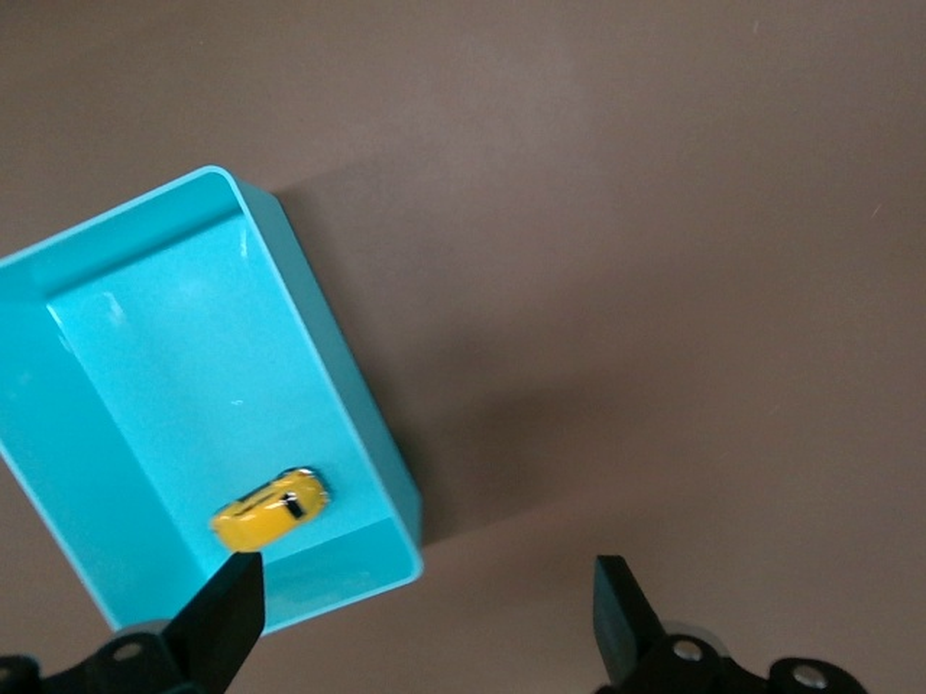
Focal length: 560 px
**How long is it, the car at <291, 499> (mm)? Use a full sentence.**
The length of the car at <291, 499> is about 100 millimetres.

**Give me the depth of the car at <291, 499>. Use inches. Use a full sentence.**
The car at <291, 499> lies at roughly 18.3 inches from the camera.

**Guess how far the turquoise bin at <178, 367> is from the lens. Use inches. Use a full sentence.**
From the lens, the turquoise bin at <178, 367> is about 18.8 inches away.

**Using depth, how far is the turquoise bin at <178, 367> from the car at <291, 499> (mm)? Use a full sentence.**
A string stretched from the turquoise bin at <178, 367> to the car at <291, 499> would measure 150 millimetres.

